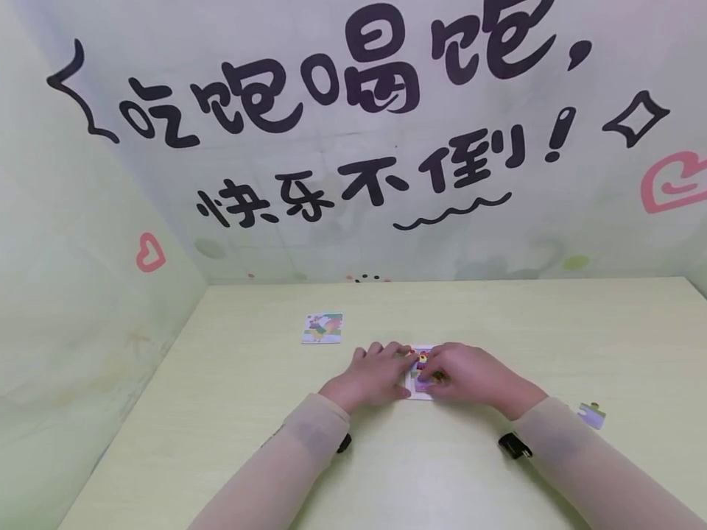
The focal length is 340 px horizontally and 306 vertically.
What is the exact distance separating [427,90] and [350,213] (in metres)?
0.24

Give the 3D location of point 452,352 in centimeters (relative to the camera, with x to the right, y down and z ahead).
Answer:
(14.2, 13.9, 49.5)

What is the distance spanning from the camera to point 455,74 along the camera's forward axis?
0.42 m

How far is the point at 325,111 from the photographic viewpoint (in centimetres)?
47.1

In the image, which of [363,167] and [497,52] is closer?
[497,52]

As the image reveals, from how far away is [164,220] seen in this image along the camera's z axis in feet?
2.12

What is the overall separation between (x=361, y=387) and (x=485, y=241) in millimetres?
382

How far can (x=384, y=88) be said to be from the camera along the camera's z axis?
1.451 ft

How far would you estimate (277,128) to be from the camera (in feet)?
1.63

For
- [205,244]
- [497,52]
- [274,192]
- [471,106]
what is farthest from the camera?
[205,244]

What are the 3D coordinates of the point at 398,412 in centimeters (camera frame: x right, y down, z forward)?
(6.8, 24.6, 51.6)

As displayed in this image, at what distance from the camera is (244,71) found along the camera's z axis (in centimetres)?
43.6

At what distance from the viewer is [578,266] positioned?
66.0 cm

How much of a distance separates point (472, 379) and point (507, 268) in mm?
311

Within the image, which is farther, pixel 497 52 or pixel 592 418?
pixel 592 418

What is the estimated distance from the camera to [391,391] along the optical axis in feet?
1.64

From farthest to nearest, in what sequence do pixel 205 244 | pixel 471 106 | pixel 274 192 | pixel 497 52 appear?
pixel 205 244
pixel 274 192
pixel 471 106
pixel 497 52

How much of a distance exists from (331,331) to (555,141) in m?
0.50

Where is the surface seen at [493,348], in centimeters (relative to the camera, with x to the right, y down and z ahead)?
(24.0, 15.9, 59.4)

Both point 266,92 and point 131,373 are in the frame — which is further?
point 131,373

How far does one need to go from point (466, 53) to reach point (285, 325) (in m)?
0.57

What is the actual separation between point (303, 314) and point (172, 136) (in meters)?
0.42

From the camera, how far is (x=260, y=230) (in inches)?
26.00
